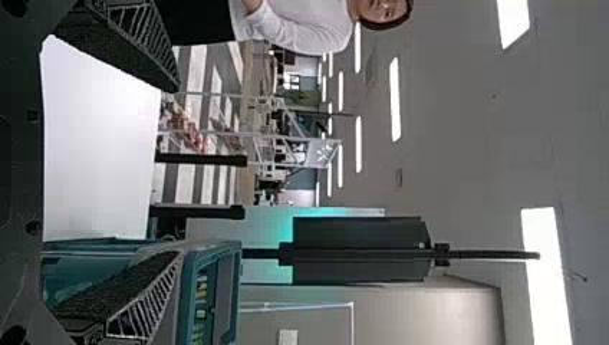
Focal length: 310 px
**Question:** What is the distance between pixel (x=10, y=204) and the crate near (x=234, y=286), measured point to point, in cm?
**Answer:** Approx. 53.0 cm.

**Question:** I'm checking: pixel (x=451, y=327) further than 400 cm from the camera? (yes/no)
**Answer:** No.

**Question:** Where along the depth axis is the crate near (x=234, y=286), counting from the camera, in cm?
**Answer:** Approx. 56.7 cm.

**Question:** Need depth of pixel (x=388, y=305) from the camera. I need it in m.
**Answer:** Approx. 2.188 m.

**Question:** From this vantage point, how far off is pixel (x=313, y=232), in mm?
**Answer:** Approx. 1585 mm.

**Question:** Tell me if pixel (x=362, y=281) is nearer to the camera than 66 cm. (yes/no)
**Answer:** No.

